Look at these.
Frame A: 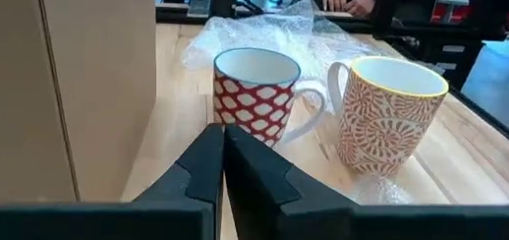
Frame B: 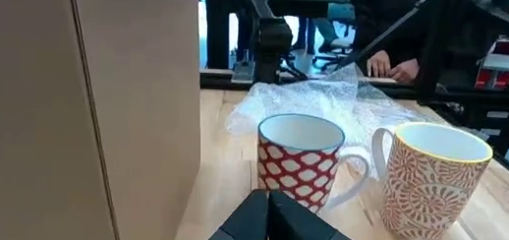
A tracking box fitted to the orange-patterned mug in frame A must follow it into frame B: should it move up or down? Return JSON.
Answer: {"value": "down"}
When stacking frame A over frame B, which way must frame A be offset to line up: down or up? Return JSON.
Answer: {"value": "down"}
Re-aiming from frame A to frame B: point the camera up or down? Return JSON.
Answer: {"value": "up"}
